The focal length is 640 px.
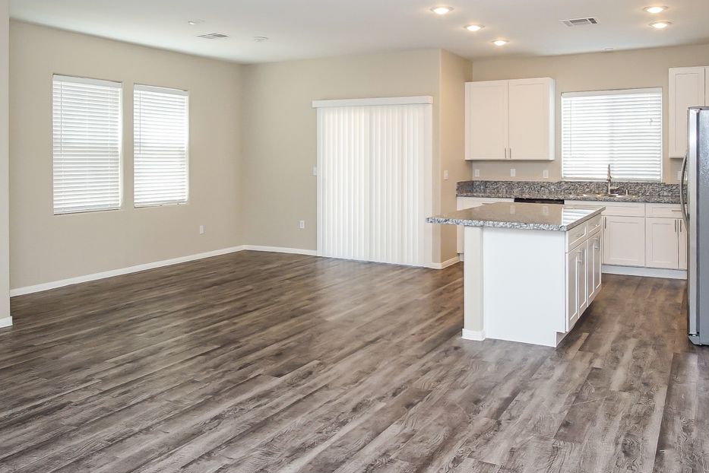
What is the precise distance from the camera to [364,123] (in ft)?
26.0

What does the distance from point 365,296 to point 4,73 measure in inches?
139

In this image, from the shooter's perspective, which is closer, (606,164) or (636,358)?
(636,358)

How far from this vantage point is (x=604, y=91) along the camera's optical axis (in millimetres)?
7698

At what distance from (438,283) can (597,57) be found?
349 centimetres

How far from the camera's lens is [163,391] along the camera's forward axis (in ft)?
11.9

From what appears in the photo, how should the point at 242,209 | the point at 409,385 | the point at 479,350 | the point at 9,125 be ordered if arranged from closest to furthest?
the point at 409,385
the point at 479,350
the point at 9,125
the point at 242,209

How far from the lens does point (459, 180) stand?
8.15m

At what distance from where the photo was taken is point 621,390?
3639 mm

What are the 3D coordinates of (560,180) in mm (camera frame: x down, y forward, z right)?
(-702, 7988, 2563)

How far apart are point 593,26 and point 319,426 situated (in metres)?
4.94

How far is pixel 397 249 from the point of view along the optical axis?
309 inches

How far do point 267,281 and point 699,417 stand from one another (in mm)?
4378

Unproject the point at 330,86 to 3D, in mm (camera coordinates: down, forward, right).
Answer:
(-1937, 8174, -304)

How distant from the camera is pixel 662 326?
16.5 ft

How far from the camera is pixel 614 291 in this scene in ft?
20.7

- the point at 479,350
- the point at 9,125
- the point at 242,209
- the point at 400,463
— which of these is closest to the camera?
the point at 400,463

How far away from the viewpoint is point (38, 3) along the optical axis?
5.23m

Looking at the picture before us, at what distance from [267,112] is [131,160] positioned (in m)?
2.17

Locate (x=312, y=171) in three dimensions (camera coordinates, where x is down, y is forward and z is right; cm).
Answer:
(-86, 844, -55)

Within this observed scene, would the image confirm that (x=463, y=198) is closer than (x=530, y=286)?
No

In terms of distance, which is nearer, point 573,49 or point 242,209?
point 573,49

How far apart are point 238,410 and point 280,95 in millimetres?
5935
